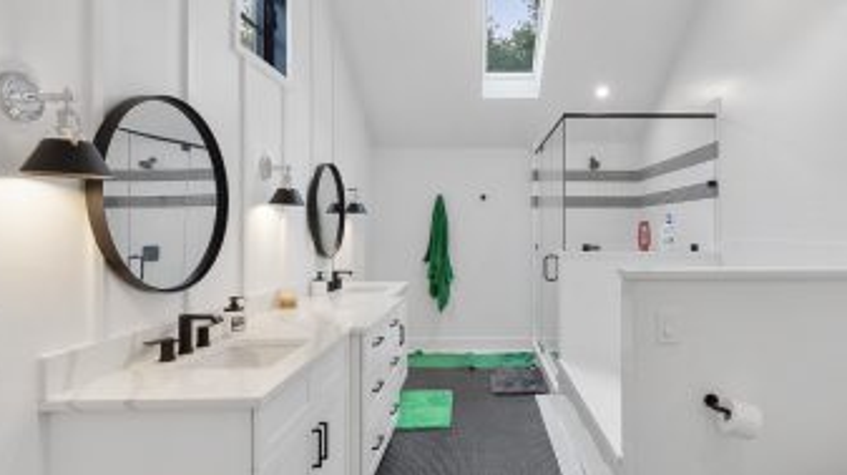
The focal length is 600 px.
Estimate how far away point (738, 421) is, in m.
1.753
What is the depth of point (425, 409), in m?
3.740
